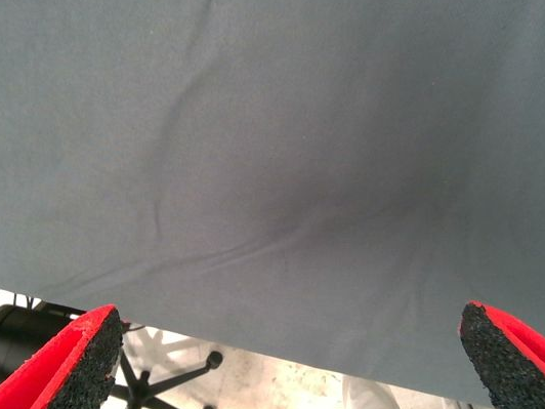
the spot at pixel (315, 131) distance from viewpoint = 19.5 cm.
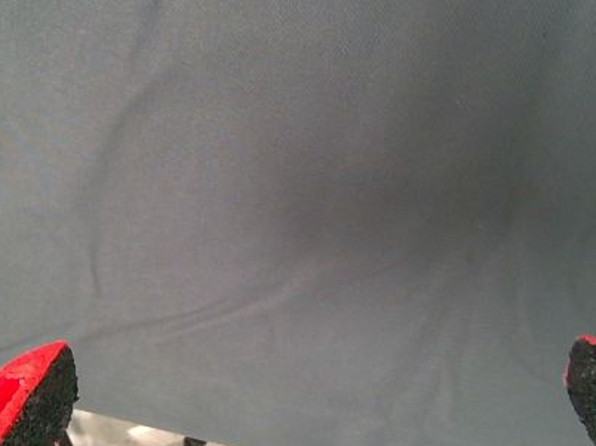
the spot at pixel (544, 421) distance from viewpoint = 27.1 cm.
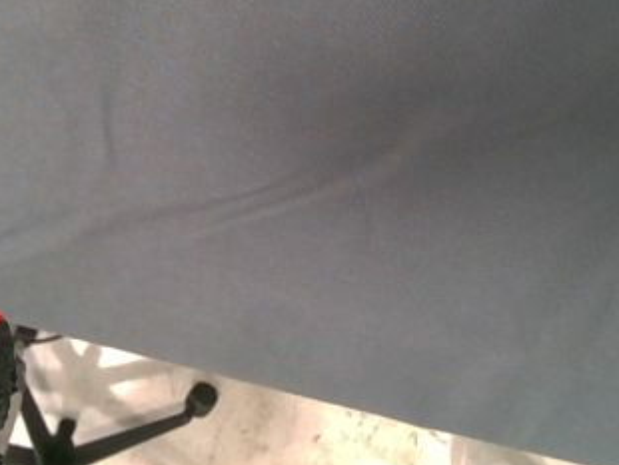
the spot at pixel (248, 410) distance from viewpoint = 180.6 cm.
